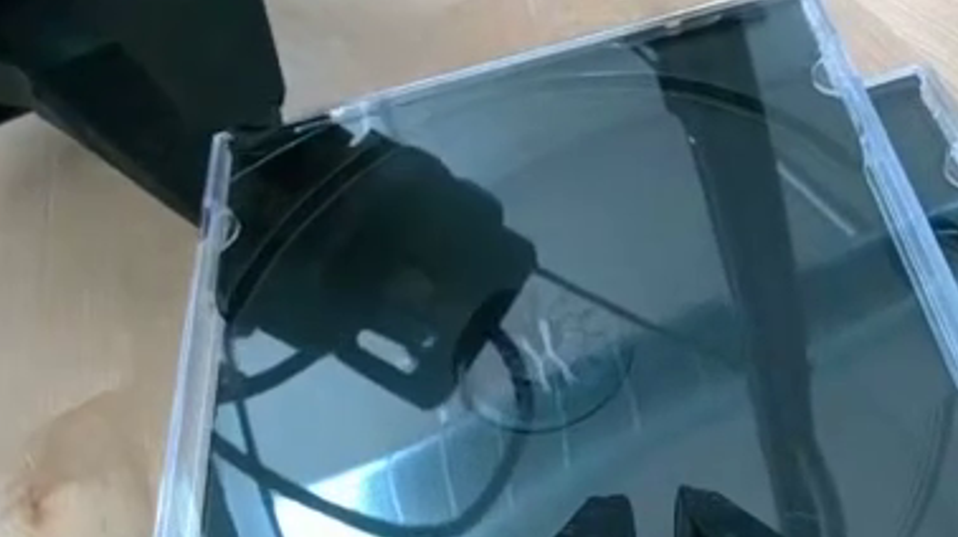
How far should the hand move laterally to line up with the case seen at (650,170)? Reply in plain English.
The horizontal offset in the image from the tool tip to the case seen at (650,170) is 0.007 m to the right.
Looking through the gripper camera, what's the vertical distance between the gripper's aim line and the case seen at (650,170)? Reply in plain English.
In the eye-in-hand camera, the up/down gap between the gripper's aim and the case seen at (650,170) is 0.035 m up.
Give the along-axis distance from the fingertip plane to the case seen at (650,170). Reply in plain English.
Depth-wise, along the approach, the case seen at (650,170) lies in front of the fingers by 0.083 m.
